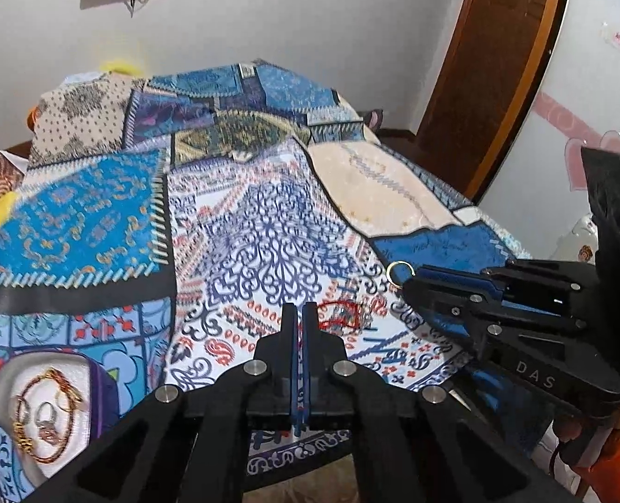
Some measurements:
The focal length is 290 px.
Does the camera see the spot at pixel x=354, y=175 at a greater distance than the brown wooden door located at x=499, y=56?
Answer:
nope
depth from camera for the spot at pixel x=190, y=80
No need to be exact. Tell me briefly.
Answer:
Around 613 millimeters.
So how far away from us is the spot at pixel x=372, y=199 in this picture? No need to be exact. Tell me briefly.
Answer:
Approximately 307 millimeters.
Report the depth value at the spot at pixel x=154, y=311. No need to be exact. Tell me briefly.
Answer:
The spot at pixel x=154, y=311 sits about 190 millimeters away.
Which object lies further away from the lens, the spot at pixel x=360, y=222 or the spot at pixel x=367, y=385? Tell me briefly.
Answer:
Farther: the spot at pixel x=360, y=222
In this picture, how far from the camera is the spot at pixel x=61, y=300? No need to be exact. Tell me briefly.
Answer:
Its depth is about 167 millimeters.
